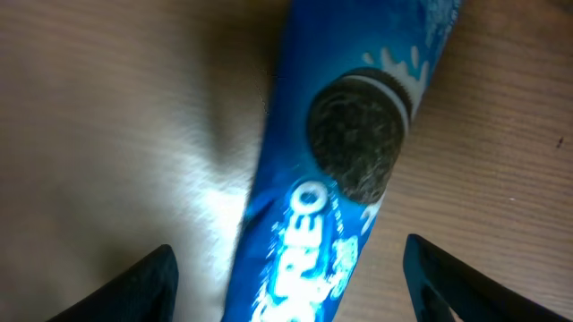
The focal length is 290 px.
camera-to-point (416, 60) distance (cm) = 9.1
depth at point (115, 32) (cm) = 11.0
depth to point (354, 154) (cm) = 9.7
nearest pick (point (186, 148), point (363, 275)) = point (186, 148)
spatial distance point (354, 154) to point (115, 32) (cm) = 10.0
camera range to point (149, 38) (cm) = 11.1
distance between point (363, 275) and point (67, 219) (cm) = 15.0
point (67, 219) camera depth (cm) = 13.6
